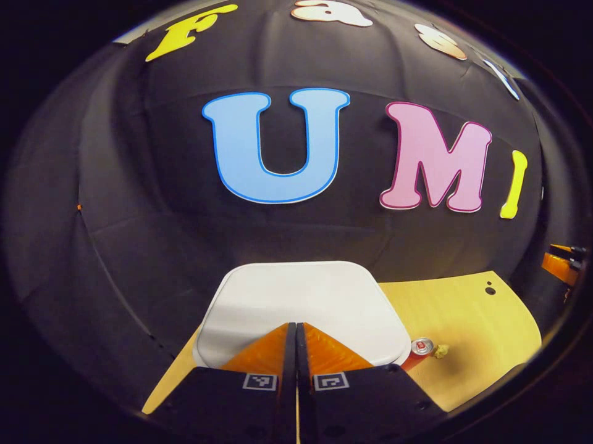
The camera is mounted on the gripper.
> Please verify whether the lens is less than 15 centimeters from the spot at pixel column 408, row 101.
no
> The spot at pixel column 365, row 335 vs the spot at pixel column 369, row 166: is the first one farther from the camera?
no
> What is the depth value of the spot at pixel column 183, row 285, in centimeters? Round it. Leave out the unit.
62
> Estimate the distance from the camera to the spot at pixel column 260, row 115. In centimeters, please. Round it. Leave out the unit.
37
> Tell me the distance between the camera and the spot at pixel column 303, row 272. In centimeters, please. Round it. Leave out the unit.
26
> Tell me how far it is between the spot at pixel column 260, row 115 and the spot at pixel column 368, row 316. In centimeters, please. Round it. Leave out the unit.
46
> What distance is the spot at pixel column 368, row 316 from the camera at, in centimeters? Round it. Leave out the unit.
17
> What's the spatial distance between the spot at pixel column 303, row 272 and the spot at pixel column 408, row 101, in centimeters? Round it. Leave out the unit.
49
